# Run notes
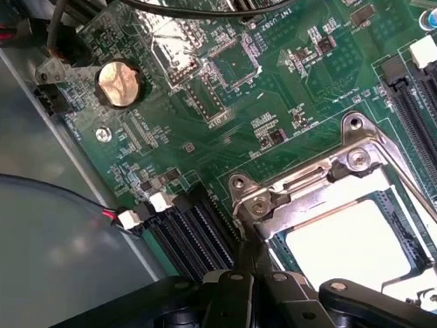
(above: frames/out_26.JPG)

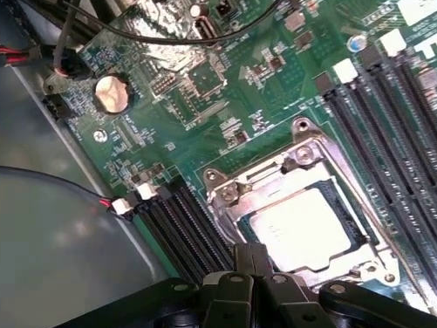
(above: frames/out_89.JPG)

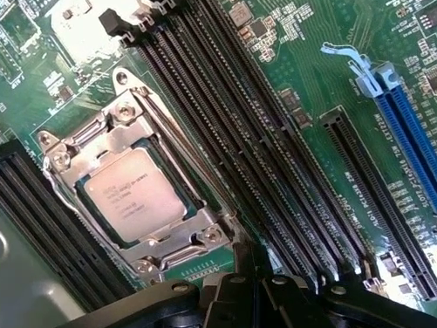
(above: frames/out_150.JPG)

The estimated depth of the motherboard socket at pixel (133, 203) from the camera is 6.5 inches.
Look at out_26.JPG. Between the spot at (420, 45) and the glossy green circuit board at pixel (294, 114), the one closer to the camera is the spot at (420, 45).
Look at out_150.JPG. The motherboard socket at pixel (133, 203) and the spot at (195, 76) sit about 2.7 inches from each other.
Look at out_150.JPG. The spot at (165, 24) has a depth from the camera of 5.2 inches.
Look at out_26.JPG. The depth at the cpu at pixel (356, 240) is 5.7 inches.
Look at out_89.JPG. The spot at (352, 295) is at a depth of 3.9 inches.
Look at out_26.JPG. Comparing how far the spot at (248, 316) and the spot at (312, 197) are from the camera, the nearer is the spot at (248, 316).
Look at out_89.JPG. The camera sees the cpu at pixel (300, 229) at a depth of 7.1 inches.
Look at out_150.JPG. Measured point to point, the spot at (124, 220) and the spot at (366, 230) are 4.5 inches apart.
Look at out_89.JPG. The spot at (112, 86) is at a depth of 7.3 inches.
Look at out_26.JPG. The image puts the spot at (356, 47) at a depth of 5.1 inches.
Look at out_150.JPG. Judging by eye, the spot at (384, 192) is 5.3 inches from the camera.
